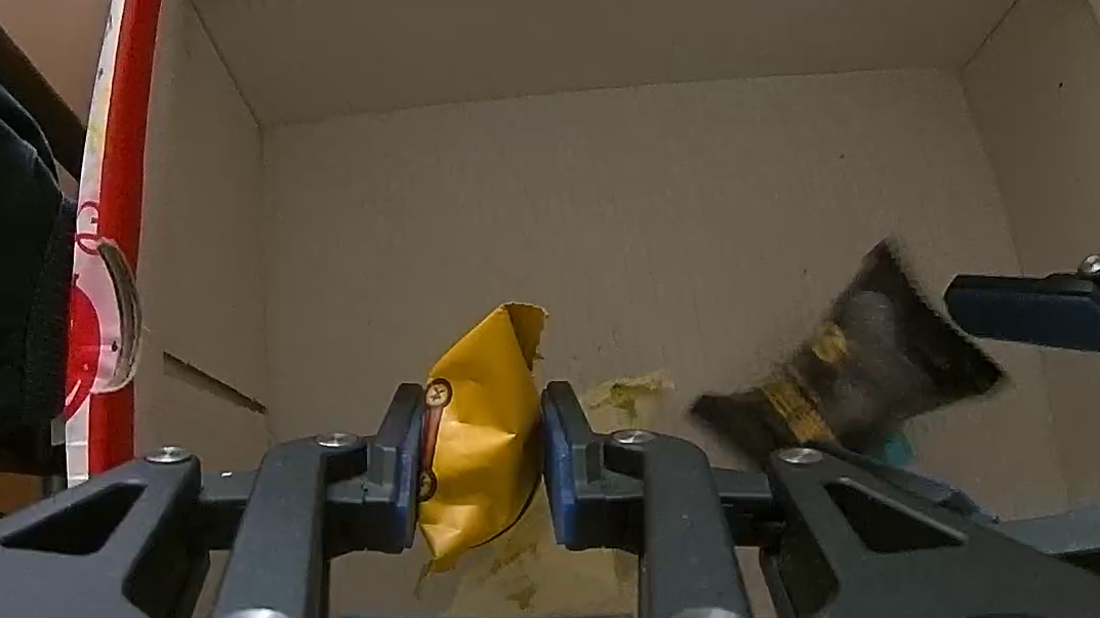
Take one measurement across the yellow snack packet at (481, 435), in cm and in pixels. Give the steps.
Real size ≈ 3.9 cm
Edges: (477, 544), (487, 316)
Size in pixels = √((487 - 477)² + (544 - 316)²) = 228 px
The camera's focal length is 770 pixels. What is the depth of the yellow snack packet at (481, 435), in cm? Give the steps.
Distance from the camera = focal length × real size / size in pixels = 770 × 3.9 / 228 = 13.2 cm
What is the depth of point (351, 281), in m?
0.240
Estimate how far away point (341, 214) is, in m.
0.248
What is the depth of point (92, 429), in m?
0.122
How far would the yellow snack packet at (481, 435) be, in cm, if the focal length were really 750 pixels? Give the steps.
Distance from the camera = focal length × real size / size in pixels = 750 × 3.9 / 228 = 12.8 cm
